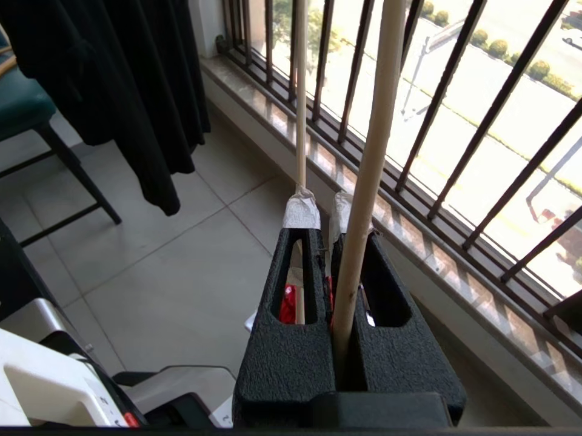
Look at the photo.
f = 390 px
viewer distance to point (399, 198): 1155mm.
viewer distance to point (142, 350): 1217mm.
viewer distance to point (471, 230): 1077mm.
